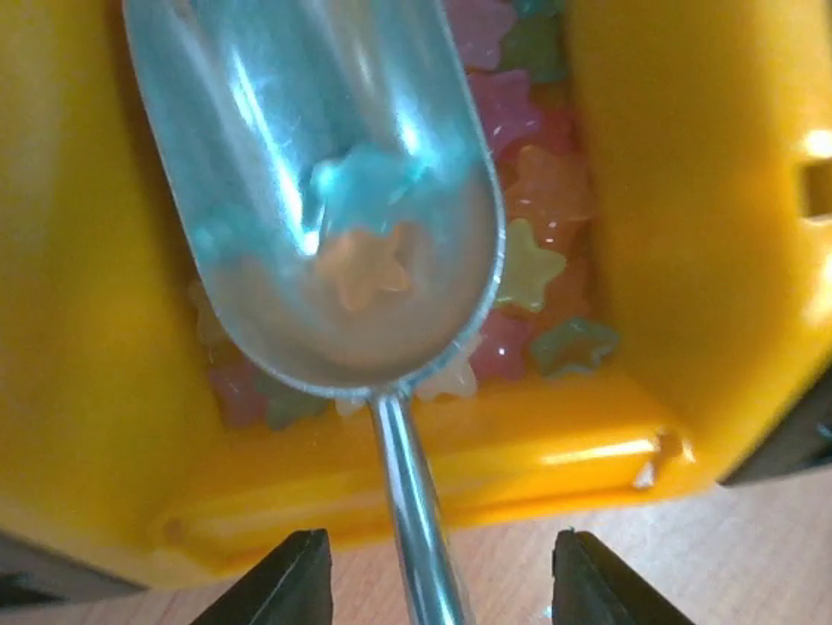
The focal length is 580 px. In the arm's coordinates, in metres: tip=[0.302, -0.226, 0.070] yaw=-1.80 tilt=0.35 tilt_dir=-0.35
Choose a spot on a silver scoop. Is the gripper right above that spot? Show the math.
Silver scoop: at (316, 126)
Spot straight below the gripper: (445, 568)
Error right in the picture ≈ -0.024 m
Error up in the picture ≈ 0.078 m
Picture right, in the arm's axes = (cos(yaw), sin(yaw)) = (cos(-1.80), sin(-1.80)) = (-0.227, -0.974)
Picture up, in the arm's axes = (-sin(yaw), cos(yaw)) = (0.974, -0.227)
Move = error right · picture right + error up · picture up = -0.024 · (-0.227, -0.974) + 0.078 · (0.974, -0.227) = (0.081, 0.006) m
Goal = tip + move = (0.302, -0.226) + (0.081, 0.006) = (0.383, -0.220) m
Length of the move = √(0.081² + 0.006²) = 0.081 m
Lined up (within 0.02 m)? 0.081 ≥ 0.02, so no
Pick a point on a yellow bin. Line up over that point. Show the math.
Yellow bin: at (731, 245)
Spot straight below the gripper: (445, 568)
Error right in the picture ≈ 0.040 m
Error up in the picture ≈ 0.052 m
Picture right, in the arm's axes = (cos(yaw), sin(yaw)) = (cos(-1.80), sin(-1.80)) = (-0.227, -0.974)
Picture up, in the arm's axes = (-sin(yaw), cos(yaw)) = (0.974, -0.227)
Move = error right · picture right + error up · picture up = 0.040 · (-0.227, -0.974) + 0.052 · (0.974, -0.227) = (0.042, -0.051) m
Goal = tip + move = (0.302, -0.226) + (0.042, -0.051) = (0.344, -0.277) m
Length of the move = √(0.042² + (-0.051)²) = 0.066 m
Lined up before the move (within 0.02 m)? 0.066 ≥ 0.02, so no
